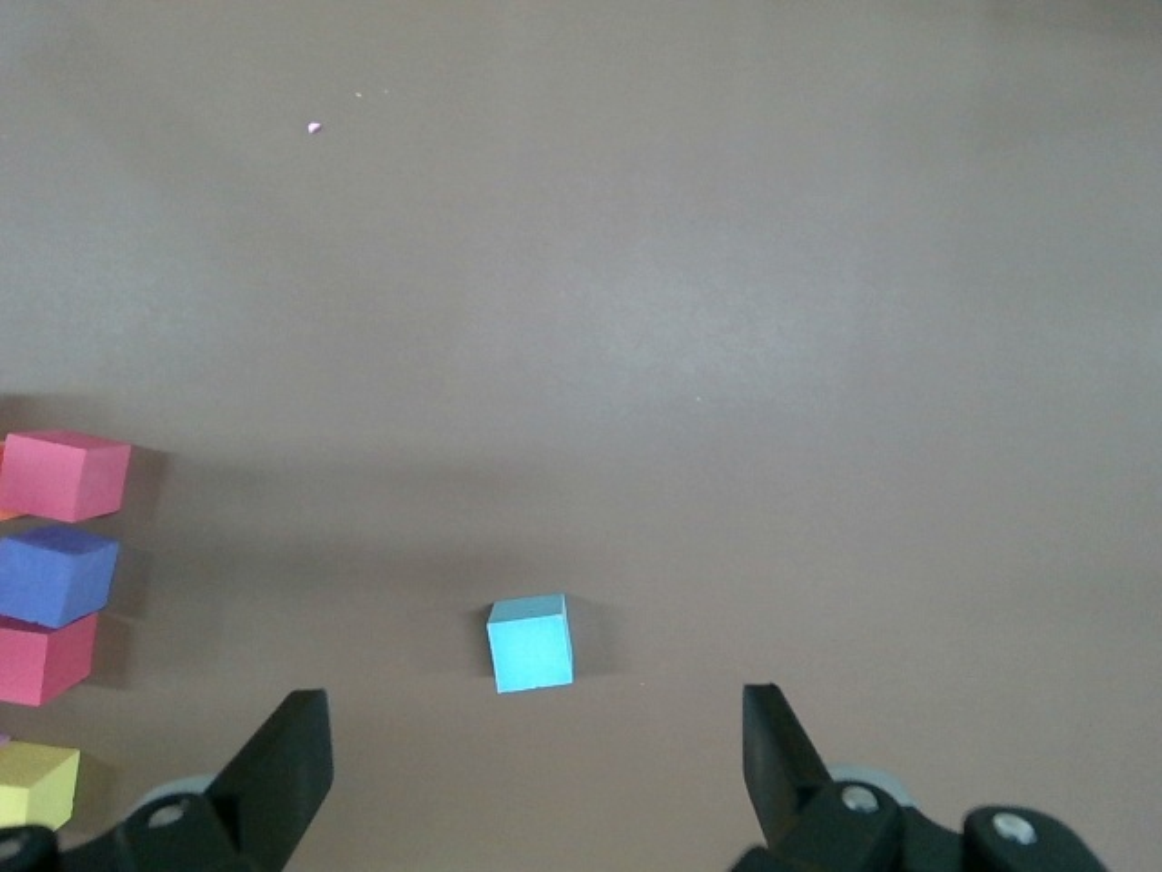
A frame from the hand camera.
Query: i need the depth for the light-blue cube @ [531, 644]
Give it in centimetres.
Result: 55.9 centimetres
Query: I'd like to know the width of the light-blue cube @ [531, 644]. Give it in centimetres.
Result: 6.2 centimetres
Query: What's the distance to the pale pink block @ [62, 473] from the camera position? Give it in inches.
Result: 21.1 inches
